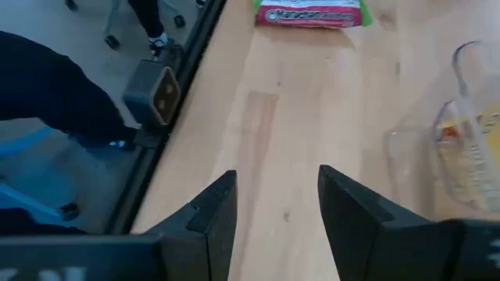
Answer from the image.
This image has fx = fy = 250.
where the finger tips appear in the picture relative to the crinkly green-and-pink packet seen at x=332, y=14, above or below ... below
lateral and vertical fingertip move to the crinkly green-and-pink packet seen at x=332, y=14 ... 9.4 cm to the right, then 9.4 cm up
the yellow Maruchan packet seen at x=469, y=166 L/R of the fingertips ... right
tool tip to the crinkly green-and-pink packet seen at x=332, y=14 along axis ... 25.4 cm
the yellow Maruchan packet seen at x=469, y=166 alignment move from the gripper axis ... 16.9 cm to the right, then 3.5 cm down
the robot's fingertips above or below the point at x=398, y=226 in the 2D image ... above
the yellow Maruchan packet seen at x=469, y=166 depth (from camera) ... 20.3 cm
